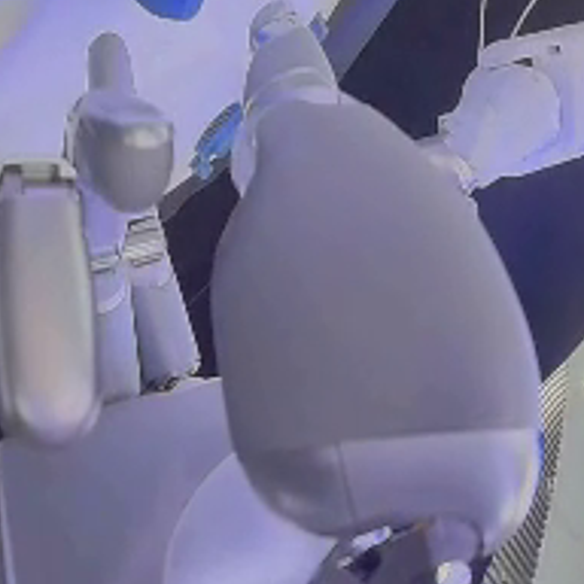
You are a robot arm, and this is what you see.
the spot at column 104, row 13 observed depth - 0.14m
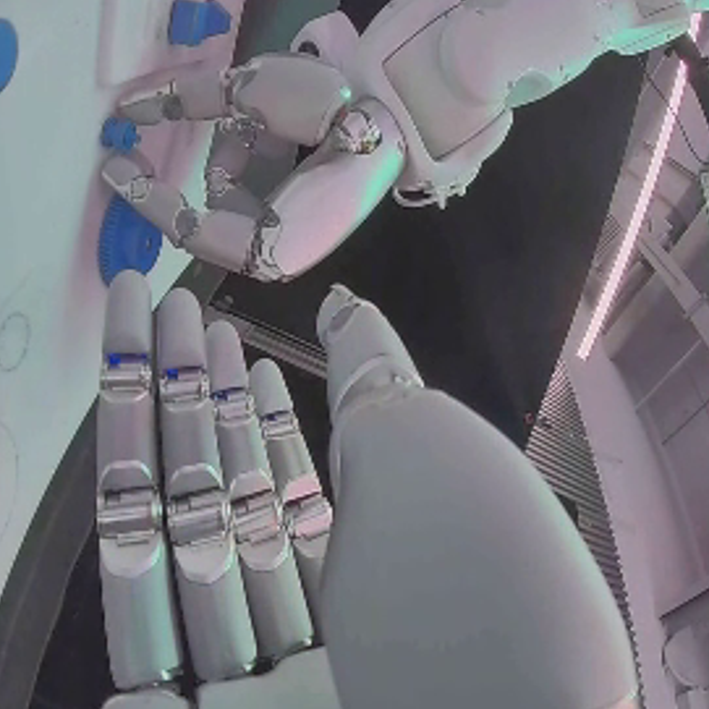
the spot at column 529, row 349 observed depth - 1.00m
